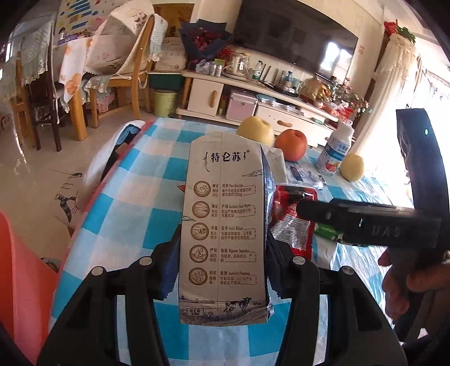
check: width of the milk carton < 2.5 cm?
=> no
